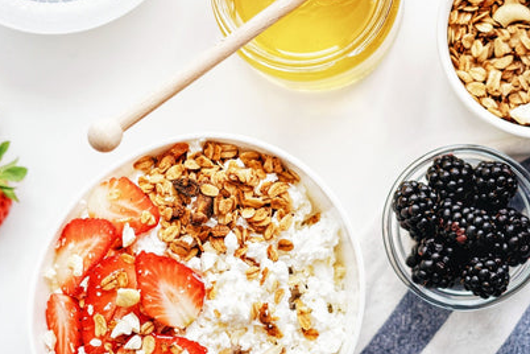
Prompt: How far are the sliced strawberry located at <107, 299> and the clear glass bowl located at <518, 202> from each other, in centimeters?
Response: around 17.6 centimeters

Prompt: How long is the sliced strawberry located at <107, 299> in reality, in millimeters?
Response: around 41 millimeters

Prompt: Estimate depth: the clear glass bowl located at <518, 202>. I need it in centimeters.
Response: around 52.1 centimeters

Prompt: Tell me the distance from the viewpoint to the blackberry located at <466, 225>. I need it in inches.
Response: around 18.9 inches

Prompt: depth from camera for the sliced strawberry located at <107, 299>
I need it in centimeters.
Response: around 49.0 centimeters

